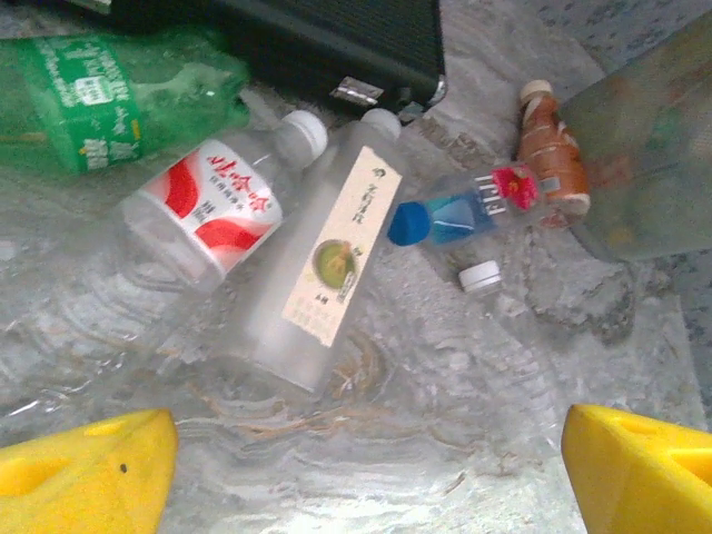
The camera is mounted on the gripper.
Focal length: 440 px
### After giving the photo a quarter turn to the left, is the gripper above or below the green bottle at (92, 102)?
Above

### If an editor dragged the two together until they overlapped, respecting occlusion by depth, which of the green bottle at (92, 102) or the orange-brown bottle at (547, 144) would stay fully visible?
The green bottle

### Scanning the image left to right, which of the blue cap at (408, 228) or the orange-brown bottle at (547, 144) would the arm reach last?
The orange-brown bottle

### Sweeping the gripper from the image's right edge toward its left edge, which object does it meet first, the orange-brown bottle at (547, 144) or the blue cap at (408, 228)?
The orange-brown bottle

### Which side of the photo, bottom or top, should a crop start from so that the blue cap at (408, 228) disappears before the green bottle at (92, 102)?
Bottom

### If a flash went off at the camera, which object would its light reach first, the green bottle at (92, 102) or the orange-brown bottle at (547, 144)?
The green bottle

